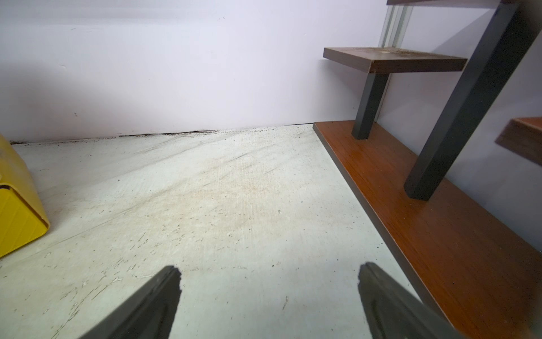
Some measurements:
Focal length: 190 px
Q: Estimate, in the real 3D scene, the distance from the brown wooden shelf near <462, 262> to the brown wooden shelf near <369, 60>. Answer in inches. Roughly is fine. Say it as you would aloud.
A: nine inches
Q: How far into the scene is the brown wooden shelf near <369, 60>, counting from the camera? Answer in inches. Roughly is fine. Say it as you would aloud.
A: ten inches
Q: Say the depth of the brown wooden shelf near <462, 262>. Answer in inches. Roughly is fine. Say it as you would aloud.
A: eight inches
